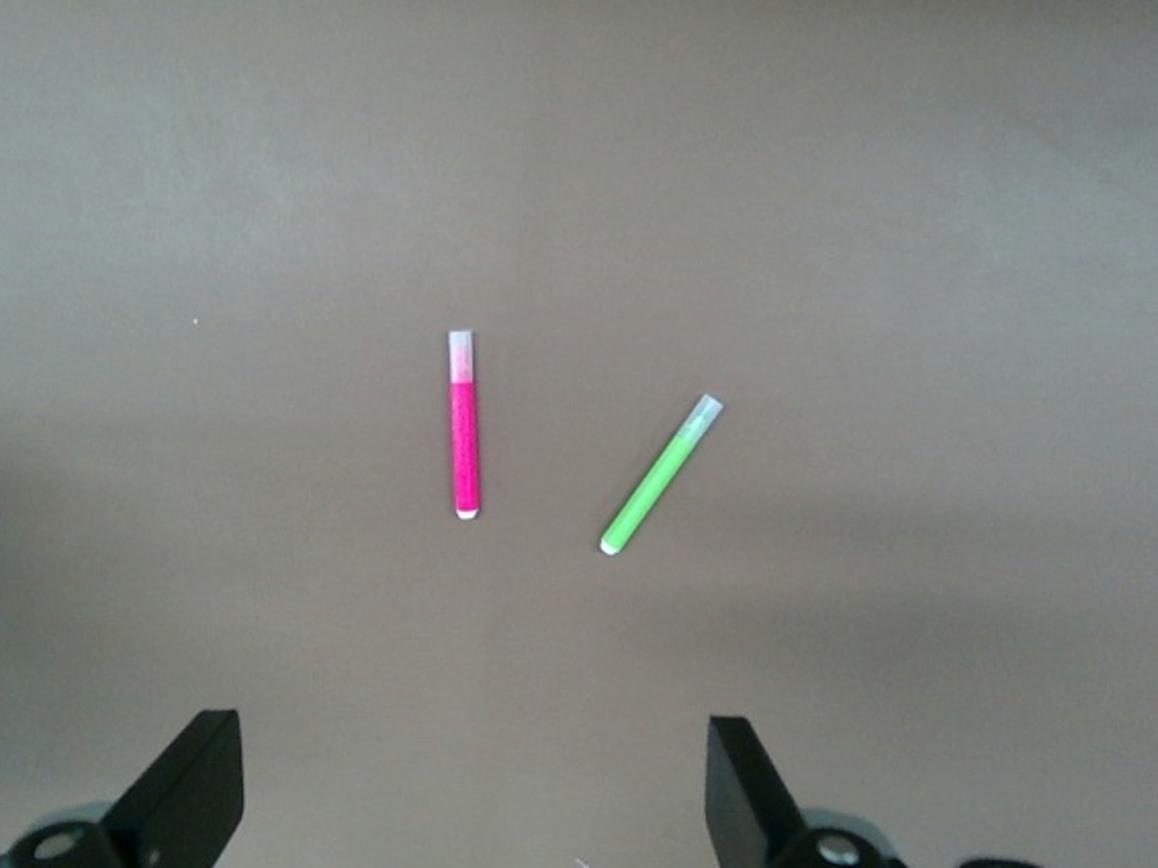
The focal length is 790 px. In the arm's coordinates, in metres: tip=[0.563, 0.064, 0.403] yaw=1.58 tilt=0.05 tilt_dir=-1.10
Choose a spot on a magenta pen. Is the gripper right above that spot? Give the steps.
Magenta pen: at (459, 340)
Going straight down, the gripper lands at: (542, 451)
Gap right in the picture ~ -0.056 m
Gap up in the picture ~ 0.079 m
Picture right, in the arm's axes = (cos(yaw), sin(yaw)) = (cos(1.58), sin(1.58)) = (-0.009, 1.000)
Picture up, in the arm's axes = (-sin(yaw), cos(yaw)) = (-1.000, -0.009)
Move = gap right * picture right + gap up * picture up = -0.056 * (-0.009, 1.000) + 0.079 * (-1.000, -0.009) = (-0.078, -0.057) m
Target = tip + move = (0.563, 0.064) + (-0.078, -0.057) = (0.485, 0.007) m
Length of the move = sqrt((-0.078)**2 + (-0.057)**2) = 0.097 m
Lined up (within 0.02 m)? 0.097 >= 0.02, so no
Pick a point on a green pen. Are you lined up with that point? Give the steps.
Green pen: at (696, 424)
Going straight down, the gripper lands at: (542, 451)
Gap right in the picture ~ 0.107 m
Gap up in the picture ~ 0.019 m
Picture right, in the arm's axes = (cos(yaw), sin(yaw)) = (cos(1.58), sin(1.58)) = (-0.009, 1.000)
Picture up, in the arm's axes = (-sin(yaw), cos(yaw)) = (-1.000, -0.009)
Move = gap right * picture right + gap up * picture up = 0.107 * (-0.009, 1.000) + 0.019 * (-1.000, -0.009) = (-0.020, 0.107) m
Target = tip + move = (0.563, 0.064) + (-0.020, 0.107) = (0.543, 0.171) m
Length of the move = sqrt((-0.020)**2 + 0.107**2) = 0.109 m
Lined up (within 0.02 m)? 0.109 >= 0.02, so no
